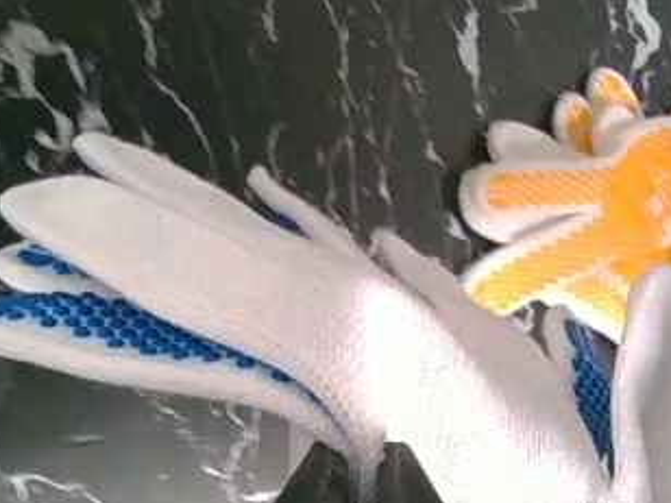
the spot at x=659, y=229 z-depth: 41.9 centimetres
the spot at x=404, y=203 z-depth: 36.4 centimetres
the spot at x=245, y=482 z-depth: 31.9 centimetres
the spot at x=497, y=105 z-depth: 39.5 centimetres
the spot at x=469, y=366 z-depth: 16.4 centimetres
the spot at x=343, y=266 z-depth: 16.4 centimetres
